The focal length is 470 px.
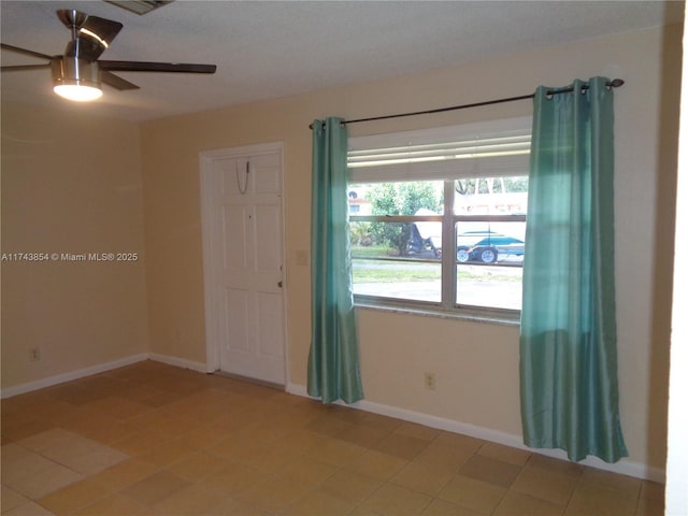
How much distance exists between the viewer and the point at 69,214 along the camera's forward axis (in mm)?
4367

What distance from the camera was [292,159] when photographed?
12.8 feet

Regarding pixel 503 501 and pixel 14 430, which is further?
pixel 14 430

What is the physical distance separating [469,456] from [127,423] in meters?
2.47

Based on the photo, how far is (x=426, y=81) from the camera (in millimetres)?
3230

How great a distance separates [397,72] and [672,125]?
65.3 inches

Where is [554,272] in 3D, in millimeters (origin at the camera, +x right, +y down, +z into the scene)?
(1233, 85, 2781)

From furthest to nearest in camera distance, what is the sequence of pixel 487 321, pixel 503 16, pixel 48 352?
pixel 48 352
pixel 487 321
pixel 503 16

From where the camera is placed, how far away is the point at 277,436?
328cm

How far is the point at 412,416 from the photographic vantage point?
11.4 ft

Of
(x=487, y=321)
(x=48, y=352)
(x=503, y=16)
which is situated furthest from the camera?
(x=48, y=352)

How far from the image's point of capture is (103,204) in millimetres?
4648

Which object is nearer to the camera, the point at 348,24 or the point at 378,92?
the point at 348,24

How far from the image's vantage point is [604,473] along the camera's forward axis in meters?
2.75

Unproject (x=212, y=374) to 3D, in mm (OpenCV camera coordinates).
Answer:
(-1278, 1132, 4602)

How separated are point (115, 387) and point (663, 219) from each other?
4368mm

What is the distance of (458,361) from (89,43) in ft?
9.25

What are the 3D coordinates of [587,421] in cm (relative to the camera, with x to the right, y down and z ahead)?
(140, 95, 273)

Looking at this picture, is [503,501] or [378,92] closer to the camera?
[503,501]

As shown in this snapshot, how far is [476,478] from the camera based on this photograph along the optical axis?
273cm

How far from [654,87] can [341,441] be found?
2813 mm

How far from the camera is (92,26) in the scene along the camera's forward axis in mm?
2197

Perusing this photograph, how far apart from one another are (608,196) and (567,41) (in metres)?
0.92
